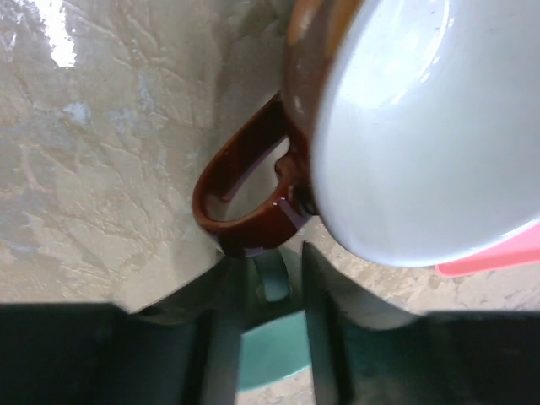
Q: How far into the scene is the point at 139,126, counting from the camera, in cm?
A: about 14.0 centimeters
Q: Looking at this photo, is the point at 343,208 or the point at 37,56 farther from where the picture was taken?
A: the point at 37,56
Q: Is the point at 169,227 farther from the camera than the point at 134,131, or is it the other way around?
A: the point at 169,227
